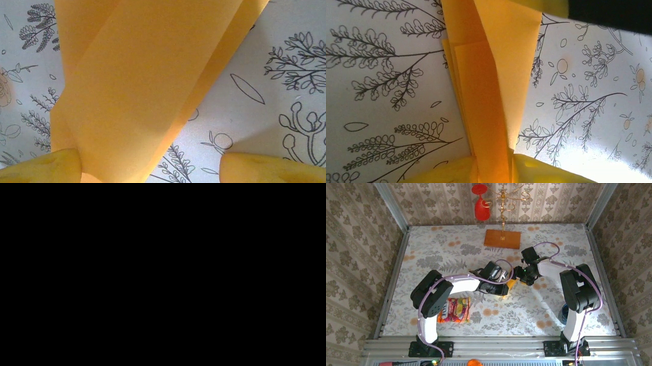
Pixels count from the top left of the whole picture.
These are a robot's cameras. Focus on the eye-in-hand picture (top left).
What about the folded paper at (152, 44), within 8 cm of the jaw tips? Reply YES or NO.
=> YES
